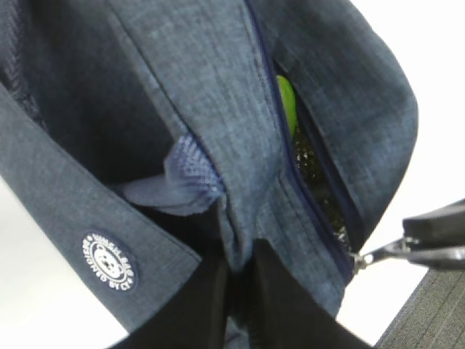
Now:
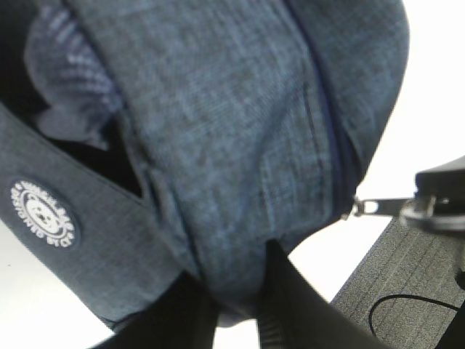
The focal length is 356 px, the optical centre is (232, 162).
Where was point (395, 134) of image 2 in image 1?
[426, 184]
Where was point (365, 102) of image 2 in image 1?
[378, 169]
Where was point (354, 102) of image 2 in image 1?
[368, 169]
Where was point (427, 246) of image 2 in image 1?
out of view
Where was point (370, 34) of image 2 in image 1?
[379, 115]
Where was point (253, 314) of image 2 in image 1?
on the gripper
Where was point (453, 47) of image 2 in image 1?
out of view
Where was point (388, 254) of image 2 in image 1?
[435, 308]
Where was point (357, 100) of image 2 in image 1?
[371, 167]
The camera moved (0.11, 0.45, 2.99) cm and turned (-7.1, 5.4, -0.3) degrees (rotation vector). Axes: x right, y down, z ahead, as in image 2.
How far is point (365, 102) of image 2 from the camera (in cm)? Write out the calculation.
Match in image 1: (378, 169)
Lens distortion: small
Without the rotation = (378, 169) rotated by (7.1, -5.4, 0.3) degrees = (341, 126)
Disparity in x = 341 − 365 = -24 px
Pixels from centre = 341 − 232 = 109 px
Depth = (focal length × move right − pixels from centre × move ahead) / disparity = (356 × 0.11 − 109 × 2.99) / (-24) = (39.16 − 325.91) / (-24) = -286.75 / (-24) = 11.9 cm
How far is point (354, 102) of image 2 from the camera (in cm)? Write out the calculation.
Match in image 1: (368, 169)
Lens distortion: small
Without the rotation = (368, 169) rotated by (7.1, -5.4, 0.3) degrees = (331, 126)
Disparity in y = 126 − 102 = 24 px
Pixels from centre = 126 − 162 = -36 px
Depth = (focal length × move down − pixels from centre × move ahead) / disparity = (356 × 0.45 − (-36) × 2.99) / 24 = (160.2 − (-107.64)) / 24 = 267.84 / 24 = 11.2 cm
